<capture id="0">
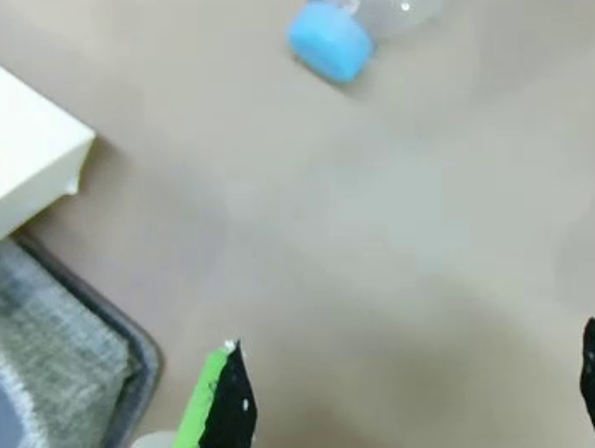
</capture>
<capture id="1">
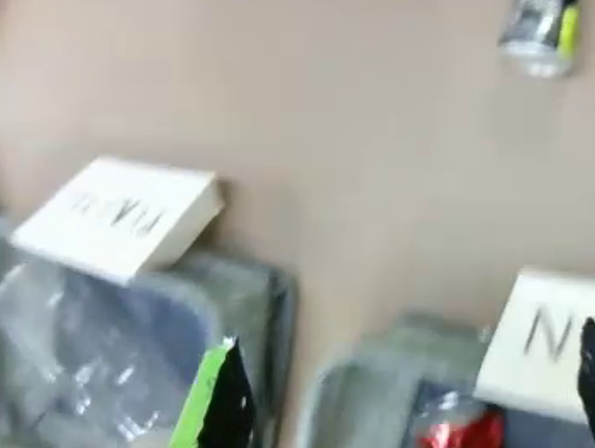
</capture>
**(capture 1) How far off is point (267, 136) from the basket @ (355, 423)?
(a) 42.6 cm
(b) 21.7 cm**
(b)

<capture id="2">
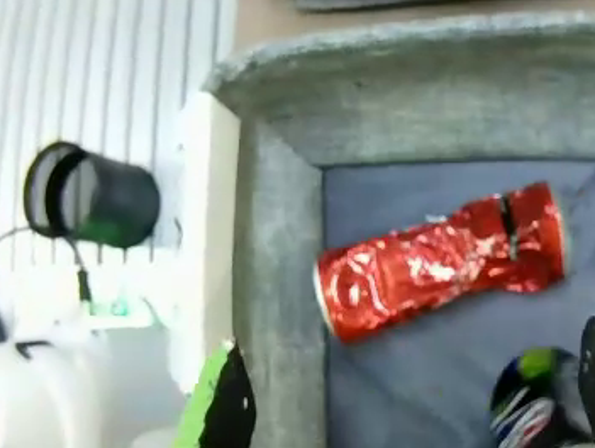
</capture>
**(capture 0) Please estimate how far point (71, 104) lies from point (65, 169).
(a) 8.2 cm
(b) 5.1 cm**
(b)

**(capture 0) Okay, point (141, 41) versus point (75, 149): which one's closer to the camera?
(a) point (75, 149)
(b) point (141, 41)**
(a)

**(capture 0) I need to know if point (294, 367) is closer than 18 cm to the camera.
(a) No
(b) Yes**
(a)

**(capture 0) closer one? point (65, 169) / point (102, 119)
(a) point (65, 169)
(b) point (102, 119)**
(a)

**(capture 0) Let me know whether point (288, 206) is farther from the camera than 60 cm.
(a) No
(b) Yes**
(a)

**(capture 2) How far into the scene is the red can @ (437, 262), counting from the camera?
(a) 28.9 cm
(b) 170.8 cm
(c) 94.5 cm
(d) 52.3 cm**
(a)

